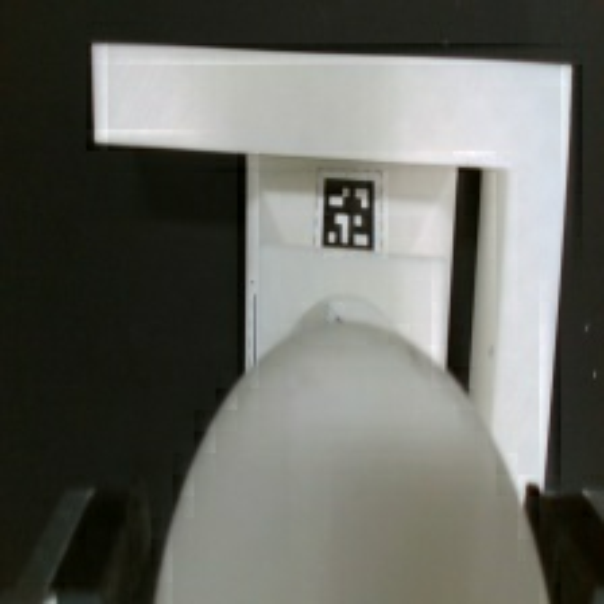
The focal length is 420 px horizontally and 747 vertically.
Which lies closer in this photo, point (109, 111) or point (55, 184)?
point (109, 111)

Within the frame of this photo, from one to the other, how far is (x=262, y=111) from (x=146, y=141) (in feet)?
0.14

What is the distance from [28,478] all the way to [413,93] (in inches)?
7.99

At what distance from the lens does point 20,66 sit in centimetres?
18.9

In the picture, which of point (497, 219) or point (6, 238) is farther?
point (6, 238)

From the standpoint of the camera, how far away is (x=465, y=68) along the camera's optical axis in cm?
14.6

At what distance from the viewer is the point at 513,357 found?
0.504ft

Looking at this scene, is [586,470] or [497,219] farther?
[586,470]

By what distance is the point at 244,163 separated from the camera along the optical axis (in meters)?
0.18

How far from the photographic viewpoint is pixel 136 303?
0.638ft

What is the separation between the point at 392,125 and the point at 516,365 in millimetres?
66

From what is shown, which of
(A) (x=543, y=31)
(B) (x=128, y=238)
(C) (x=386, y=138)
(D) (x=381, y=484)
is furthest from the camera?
(B) (x=128, y=238)

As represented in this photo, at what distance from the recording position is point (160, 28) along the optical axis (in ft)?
0.60

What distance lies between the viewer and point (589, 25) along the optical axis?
16.8 cm

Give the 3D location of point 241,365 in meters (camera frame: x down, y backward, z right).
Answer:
(0.018, -0.193, -0.030)

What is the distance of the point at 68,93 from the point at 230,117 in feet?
0.28

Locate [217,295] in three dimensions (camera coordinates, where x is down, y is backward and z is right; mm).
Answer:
(0, -191, -40)

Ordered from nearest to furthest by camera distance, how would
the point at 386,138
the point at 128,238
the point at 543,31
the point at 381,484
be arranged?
the point at 381,484, the point at 386,138, the point at 543,31, the point at 128,238

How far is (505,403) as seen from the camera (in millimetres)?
155

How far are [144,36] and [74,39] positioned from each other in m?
0.03

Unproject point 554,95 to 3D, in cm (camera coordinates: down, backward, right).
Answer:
(-3.9, -14.6, 8.5)

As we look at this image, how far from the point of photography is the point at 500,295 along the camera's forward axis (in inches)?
6.02

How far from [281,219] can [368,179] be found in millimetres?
35
